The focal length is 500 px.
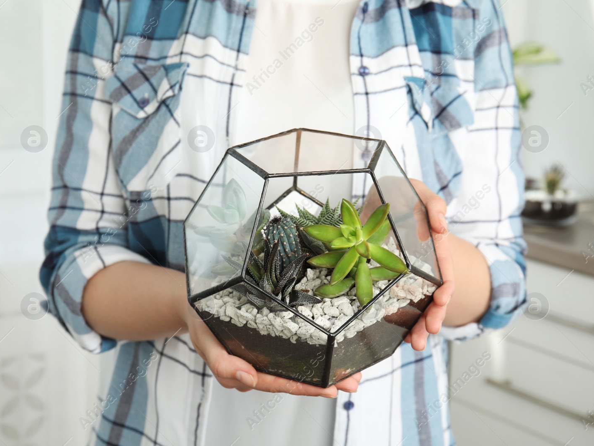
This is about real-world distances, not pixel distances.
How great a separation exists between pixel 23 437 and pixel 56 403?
0.11m

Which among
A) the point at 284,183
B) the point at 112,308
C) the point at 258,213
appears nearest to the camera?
the point at 258,213

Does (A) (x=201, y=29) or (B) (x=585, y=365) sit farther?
(B) (x=585, y=365)

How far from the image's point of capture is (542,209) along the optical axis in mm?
1375

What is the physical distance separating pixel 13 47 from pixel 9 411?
2.93ft

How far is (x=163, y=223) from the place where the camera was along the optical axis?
2.05 ft

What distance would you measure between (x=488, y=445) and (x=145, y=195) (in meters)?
1.25

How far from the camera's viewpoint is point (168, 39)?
63cm

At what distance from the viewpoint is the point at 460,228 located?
2.24ft

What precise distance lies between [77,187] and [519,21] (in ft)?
5.40

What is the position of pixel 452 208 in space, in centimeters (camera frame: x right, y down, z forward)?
(21, -2, 67)

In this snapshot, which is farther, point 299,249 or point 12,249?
point 12,249

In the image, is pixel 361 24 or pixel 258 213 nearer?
pixel 258 213

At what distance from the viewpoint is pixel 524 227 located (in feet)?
4.58

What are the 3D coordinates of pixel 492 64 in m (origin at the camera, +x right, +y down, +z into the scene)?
(0.25, -0.20, 0.65)

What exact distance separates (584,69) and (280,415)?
149cm

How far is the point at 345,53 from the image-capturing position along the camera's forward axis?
24.2 inches

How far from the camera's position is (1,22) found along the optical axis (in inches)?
42.9

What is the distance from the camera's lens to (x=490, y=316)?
64cm

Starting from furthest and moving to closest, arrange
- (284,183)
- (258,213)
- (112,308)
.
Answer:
(112,308), (284,183), (258,213)

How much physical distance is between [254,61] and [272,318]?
37 centimetres

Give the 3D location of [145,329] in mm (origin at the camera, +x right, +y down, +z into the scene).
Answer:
(-176, 123, 574)

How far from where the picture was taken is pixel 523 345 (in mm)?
1315
